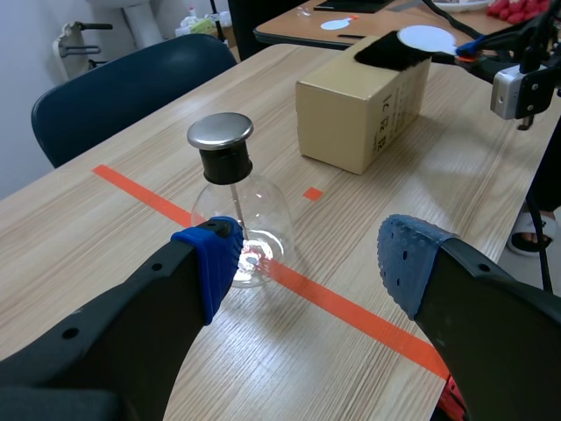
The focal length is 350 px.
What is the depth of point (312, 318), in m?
0.302
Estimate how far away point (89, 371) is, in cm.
6.7
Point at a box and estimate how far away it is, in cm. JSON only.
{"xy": [355, 105], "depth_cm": 37.7}
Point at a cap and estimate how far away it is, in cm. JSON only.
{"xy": [219, 135], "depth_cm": 24.5}
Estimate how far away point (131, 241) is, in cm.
39.8
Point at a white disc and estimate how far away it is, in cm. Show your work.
Position in the image: (427, 39)
Endpoints: (398, 32), (454, 43)
Size in pixels = √((454 − 398)² + (43 − 32)²) = 57 px
True size ≈ 7.1 cm
Depth = focal length × true size / size in pixels = 350 × 7.1 / 57 = 43.6 cm
